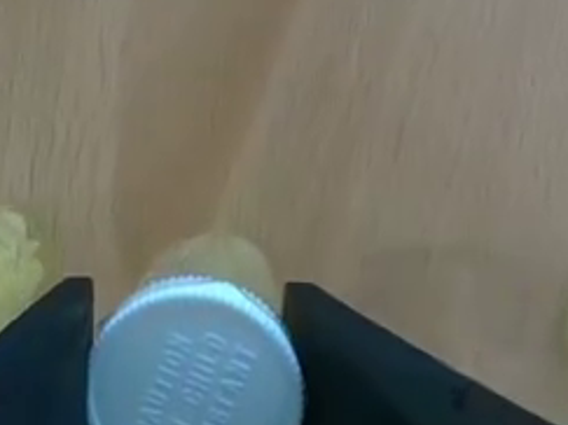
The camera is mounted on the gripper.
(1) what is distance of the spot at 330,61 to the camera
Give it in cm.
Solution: 14.4
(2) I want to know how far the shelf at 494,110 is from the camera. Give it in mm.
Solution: 146
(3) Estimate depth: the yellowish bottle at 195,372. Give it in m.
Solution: 0.089
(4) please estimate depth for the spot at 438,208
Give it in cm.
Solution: 14.8
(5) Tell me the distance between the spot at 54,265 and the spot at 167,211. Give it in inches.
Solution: 1.0
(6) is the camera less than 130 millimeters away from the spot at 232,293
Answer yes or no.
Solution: Yes
